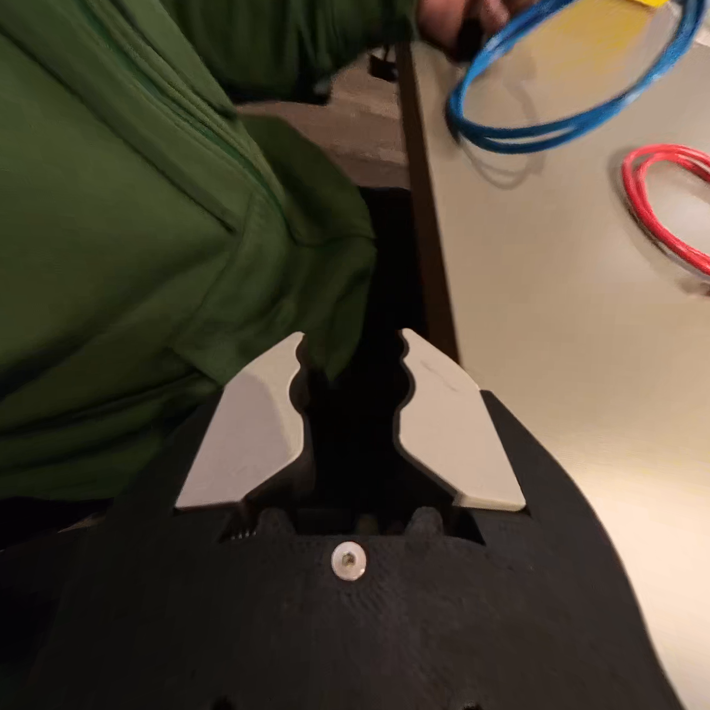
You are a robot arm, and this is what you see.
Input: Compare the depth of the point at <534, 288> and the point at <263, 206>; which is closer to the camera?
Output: The point at <534, 288>.
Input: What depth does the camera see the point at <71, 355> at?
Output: 15.4 cm.
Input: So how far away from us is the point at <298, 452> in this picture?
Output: 7.3 cm.
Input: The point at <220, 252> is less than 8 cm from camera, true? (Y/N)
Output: N.
